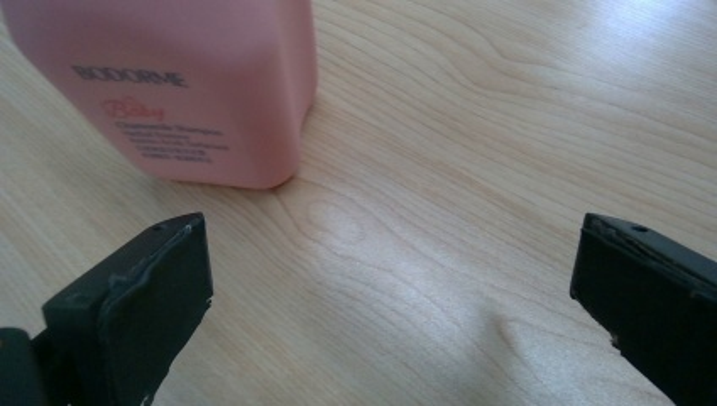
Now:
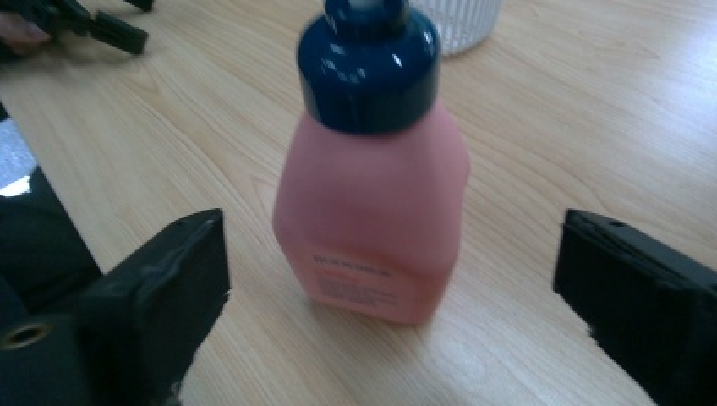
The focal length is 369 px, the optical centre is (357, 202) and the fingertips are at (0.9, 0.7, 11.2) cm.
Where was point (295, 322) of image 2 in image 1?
[130, 208]
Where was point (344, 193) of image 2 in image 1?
out of view
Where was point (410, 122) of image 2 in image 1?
out of view
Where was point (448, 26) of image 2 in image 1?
out of view
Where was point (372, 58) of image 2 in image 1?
out of view
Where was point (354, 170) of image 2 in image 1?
out of view
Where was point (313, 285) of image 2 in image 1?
[126, 143]
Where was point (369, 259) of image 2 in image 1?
[142, 53]
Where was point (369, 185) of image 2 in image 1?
out of view
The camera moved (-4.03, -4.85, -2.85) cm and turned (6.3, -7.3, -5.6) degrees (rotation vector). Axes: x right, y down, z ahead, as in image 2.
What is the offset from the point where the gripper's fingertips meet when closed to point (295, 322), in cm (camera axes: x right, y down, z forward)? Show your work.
Same point in image 1: (130, 208)
Lens distortion: small
With the camera's turn undone = (130, 208) rotated by (-6.3, 7.3, 5.6) degrees = (188, 228)
Shift in x = 188 - 295 = -107 px
Pixels from centre = 188 - 357 = -169 px
Depth = (focal length · move right - pixels from centre · move ahead) / shift = (369 · (-4.03) - (-169) · (-2.85)) / (-107) = (-1487.07 - 481.65) / (-107) = -1968.72 / (-107) = 18.4 cm
Right of the camera = (x - centre x) · depth / focal length = (295 - 357) · 18.4 / 369 = -3.1 cm
Down from the camera = (y - centre y) · depth / focal length = (322 - 202) · 18.4 / 369 = 6.0 cm
Offset = (right, down, depth) - fingertips = (-3.1, 6.0, 18.4) - (0.9, 0.7, 11.2) = (-4.0, 5.3, 7.2) cm
Between the fingers? no
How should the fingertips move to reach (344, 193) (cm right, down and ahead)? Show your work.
Same point in image 1: out of view, so can't triangulate
Estimated depth ≈ 10.6 cm
Right of the camera = (x - centre x) · depth / focal length = (344 - 357) · 10.6 / 369 = -0.4 cm
Down from the camera = (y - centre y) · depth / focal length = (193 - 202) · 10.6 / 369 = -0.3 cm
Offset = (right, down, depth) - fingertips = (-0.4, -0.3, 10.6) - (0.9, 0.7, 11.2) = (-1.3, -1.0, -0.6) cm
Between the fingers? maybe
